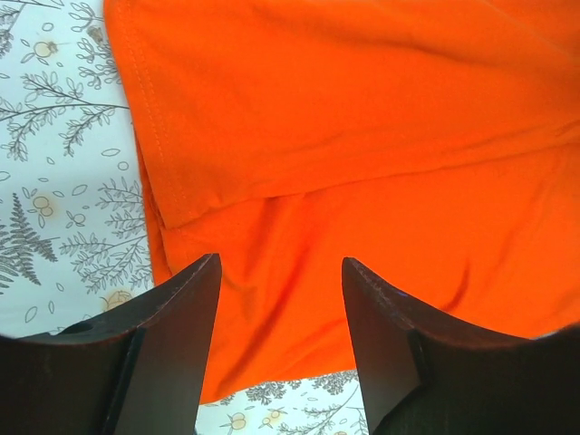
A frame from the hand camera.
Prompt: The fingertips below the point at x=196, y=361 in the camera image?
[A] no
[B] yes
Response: [A]

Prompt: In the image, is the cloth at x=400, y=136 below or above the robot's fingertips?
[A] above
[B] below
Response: [A]

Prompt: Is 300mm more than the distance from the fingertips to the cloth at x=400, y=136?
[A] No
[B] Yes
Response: [B]

